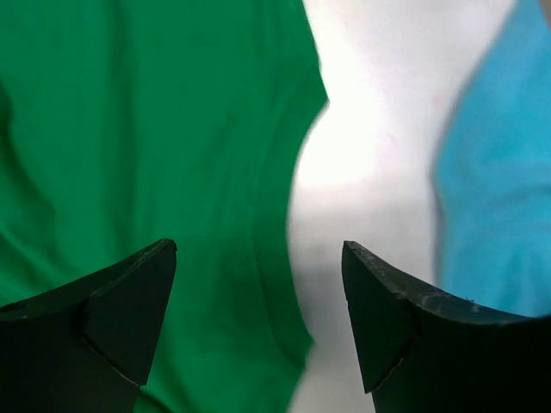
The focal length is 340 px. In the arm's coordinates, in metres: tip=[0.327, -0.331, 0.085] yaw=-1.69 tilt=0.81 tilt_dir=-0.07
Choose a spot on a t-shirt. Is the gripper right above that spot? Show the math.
T-shirt: at (157, 118)
Going straight down, the gripper lands at: (267, 228)
Offset right in the image ≈ -0.068 m
Offset up in the image ≈ 0.069 m
Image right, in the arm's axes = (cos(yaw), sin(yaw)) = (cos(-1.69), sin(-1.69)) = (-0.119, -0.993)
Image up, in the arm's axes = (-sin(yaw), cos(yaw)) = (0.993, -0.119)
Move = offset right * image right + offset up * image up = -0.068 * (-0.119, -0.993) + 0.069 * (0.993, -0.119) = (0.077, 0.059) m
Target = tip + move = (0.327, -0.331) + (0.077, 0.059) = (0.404, -0.272) m
Length of the move = sqrt(0.077^2 + 0.059^2) = 0.097 m
Lined up (within 0.02 m)? 0.097 >= 0.02, so no
